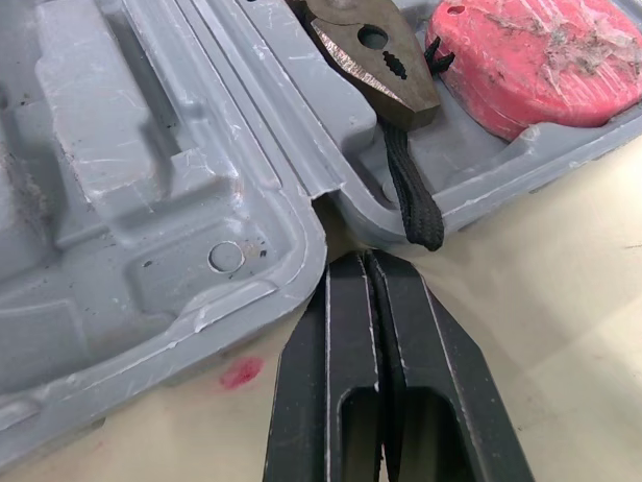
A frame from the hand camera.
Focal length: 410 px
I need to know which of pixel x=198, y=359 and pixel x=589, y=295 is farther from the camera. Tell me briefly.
pixel x=589, y=295
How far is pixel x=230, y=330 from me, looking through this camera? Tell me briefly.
Depth: 2.9 inches.
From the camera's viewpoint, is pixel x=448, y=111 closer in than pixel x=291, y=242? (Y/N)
N
